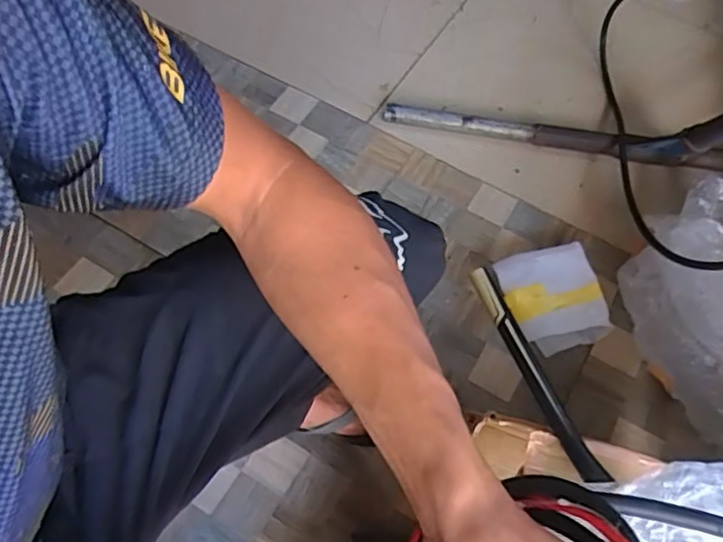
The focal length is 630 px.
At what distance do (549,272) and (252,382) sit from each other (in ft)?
1.961

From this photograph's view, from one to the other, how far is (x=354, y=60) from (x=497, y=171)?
33.8 centimetres

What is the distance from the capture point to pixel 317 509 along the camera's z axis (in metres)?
0.808

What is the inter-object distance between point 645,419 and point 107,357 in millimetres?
717

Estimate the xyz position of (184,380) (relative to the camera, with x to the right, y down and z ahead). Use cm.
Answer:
(-13.0, 8.1, 46.5)

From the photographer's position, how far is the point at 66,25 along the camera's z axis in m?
0.260

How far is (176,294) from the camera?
46.6 cm

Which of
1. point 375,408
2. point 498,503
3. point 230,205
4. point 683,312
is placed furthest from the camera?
point 683,312

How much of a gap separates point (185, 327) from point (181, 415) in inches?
2.55

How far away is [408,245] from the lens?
1.517ft

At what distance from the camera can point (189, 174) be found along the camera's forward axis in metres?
0.334

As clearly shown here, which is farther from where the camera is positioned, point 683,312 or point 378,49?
point 378,49

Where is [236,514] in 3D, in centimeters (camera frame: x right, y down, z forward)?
(-15.9, 30.8, 80.0)

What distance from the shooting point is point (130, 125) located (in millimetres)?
297

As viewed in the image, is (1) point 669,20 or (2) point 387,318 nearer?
(2) point 387,318

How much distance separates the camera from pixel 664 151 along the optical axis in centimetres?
103.9

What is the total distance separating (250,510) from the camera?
803mm

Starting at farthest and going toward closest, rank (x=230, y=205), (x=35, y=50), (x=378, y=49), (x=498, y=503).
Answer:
(x=378, y=49), (x=230, y=205), (x=498, y=503), (x=35, y=50)

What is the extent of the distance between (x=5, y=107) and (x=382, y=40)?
3.309 ft

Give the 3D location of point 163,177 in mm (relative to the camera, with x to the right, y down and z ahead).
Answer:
(-103, -48, 327)

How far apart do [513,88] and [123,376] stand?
949 millimetres

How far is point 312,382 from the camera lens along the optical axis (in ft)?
1.638

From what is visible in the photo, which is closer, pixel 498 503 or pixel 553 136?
pixel 498 503
